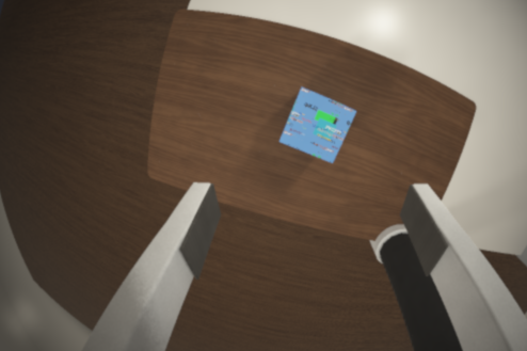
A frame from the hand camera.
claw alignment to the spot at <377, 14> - right 0.117 m, up 0.122 m
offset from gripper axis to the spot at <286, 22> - left 0.026 m, up 0.098 m
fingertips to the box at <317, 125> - 0.162 m
